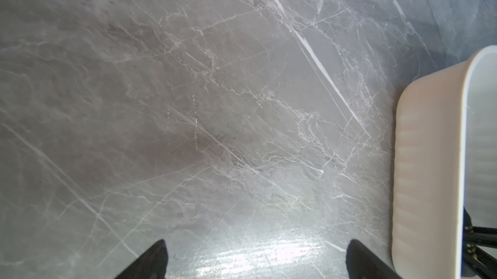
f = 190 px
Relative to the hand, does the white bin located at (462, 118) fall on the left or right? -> Right
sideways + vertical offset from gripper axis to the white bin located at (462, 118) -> Right: 161 millimeters, up: 41 millimeters
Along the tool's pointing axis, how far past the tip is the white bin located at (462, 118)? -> 77 millimeters
